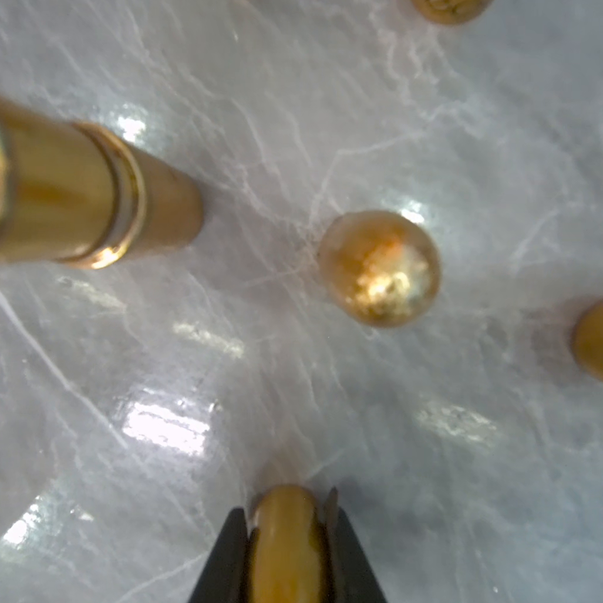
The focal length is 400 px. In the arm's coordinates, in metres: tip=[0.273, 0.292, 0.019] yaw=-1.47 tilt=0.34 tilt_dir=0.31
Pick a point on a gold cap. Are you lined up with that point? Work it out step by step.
Gold cap: at (287, 569)
Spot straight below the gripper: (290, 529)
Error right in the image ≈ 0.000 m
Error up in the image ≈ 0.004 m
Image right, in the arm's axes = (cos(yaw), sin(yaw)) = (cos(-1.47), sin(-1.47)) = (0.101, -0.995)
Image up, in the arm's axes = (-sin(yaw), cos(yaw)) = (0.995, 0.101)
Move = error right * image right + error up * image up = 0.000 * (0.101, -0.995) + 0.004 * (0.995, 0.101) = (0.004, 0.000) m
Goal = tip + move = (0.273, 0.292) + (0.004, 0.000) = (0.277, 0.292) m
Length of the move = sqrt(0.004^2 + 0.000^2) = 0.004 m
Lined up (within 0.02 m)? 0.004 < 0.02, so yes
